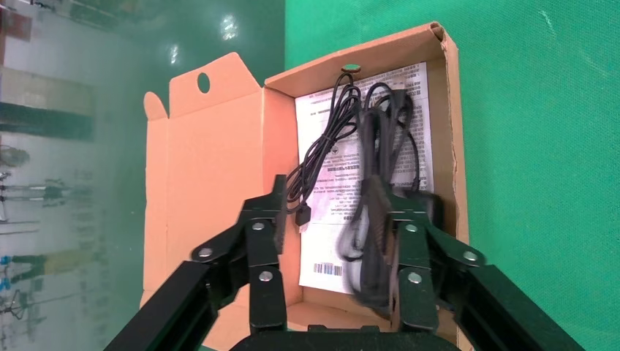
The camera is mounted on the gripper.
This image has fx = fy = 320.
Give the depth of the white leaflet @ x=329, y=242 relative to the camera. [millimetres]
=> Around 304 millimetres.
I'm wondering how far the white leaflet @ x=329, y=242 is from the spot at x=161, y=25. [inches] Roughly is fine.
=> It's about 18 inches.
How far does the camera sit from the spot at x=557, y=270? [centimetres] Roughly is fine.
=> That's 21 centimetres.
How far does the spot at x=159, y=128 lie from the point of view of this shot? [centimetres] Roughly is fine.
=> Its depth is about 47 centimetres.
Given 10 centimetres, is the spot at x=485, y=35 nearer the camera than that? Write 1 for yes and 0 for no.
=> 0
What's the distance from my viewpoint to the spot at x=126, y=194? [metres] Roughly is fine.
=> 0.56 metres from the camera.
